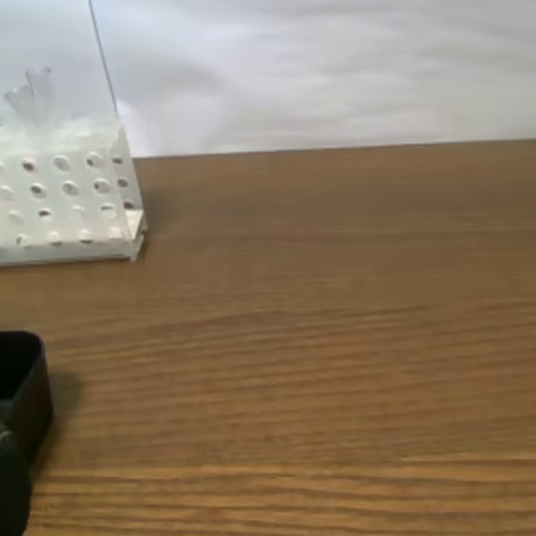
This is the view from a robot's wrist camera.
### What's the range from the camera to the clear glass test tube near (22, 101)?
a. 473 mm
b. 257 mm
a.

